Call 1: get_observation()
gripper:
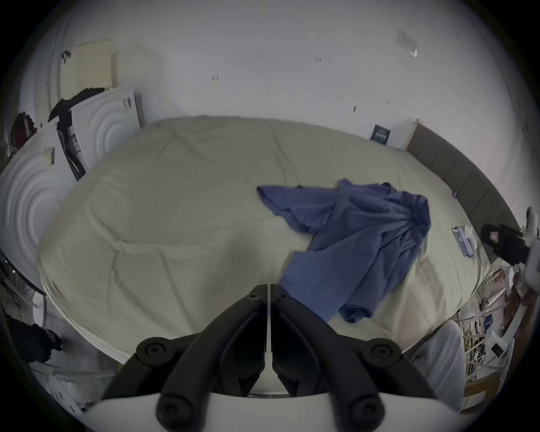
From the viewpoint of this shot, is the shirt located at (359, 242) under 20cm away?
no
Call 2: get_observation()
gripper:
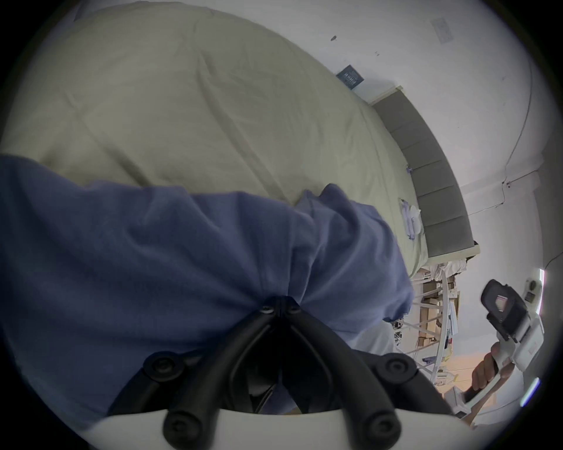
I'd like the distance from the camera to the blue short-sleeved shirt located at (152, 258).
Depth: 7.0cm.
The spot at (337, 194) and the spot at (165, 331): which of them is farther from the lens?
The farther one is the spot at (337, 194).
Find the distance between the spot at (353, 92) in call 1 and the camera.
That's 79.2cm.
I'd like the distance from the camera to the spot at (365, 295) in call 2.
About 12.6cm.
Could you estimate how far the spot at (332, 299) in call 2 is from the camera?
Estimated at 11.9cm.
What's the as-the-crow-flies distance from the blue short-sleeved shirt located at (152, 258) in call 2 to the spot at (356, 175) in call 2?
About 29.9cm.
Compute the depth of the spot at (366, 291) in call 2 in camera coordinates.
Looks like 12.7cm.
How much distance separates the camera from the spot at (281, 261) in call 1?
Somewhere near 24.6cm.
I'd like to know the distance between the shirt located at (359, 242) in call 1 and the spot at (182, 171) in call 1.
Roughly 44.7cm.
